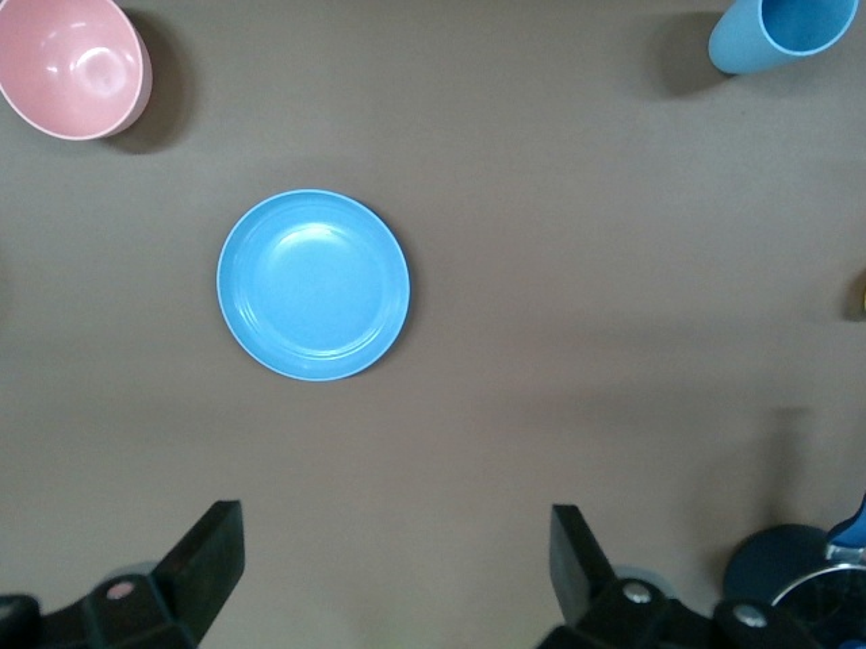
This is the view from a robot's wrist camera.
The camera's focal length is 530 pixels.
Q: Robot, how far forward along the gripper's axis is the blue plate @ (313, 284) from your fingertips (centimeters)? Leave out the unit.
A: 40.1
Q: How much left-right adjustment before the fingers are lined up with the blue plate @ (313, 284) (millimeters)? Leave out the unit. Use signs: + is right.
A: -116
